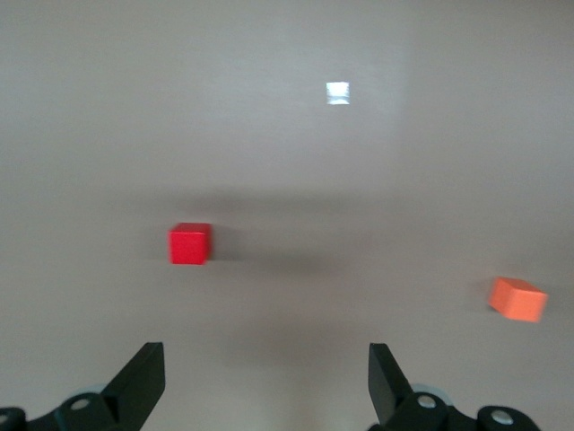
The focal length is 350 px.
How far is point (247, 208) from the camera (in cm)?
52.9
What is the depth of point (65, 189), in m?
0.52
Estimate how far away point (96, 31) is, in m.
0.47
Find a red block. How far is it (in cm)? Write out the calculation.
Pixel: (190, 238)
Opposite edges: (190, 223), (190, 264)
Size in the image = 264 - 223 = 41 px
Actual size ≈ 6.2 cm
Distance from the camera = focal length * actual size / size in the image = 350 * 6.2 / 41 = 52.9 cm
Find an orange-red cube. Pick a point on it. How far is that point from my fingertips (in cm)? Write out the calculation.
Where the fingertips would meet: pixel (268, 350), depth ≈ 16.4 cm
Orange-red cube: pixel (515, 298), depth ≈ 52.4 cm
Ahead = object depth - fingertip depth = 52.4 - 16.4 = 36.0 cm
Right of the fingertips ≈ 35.3 cm
Down from the fingertips ≈ 5.8 cm
Total distance = sqrt(ahead^2 + right^2 + down^2) = sqrt(36.0^2 + 35.3^2 + 5.8^2) = 50.8 cm
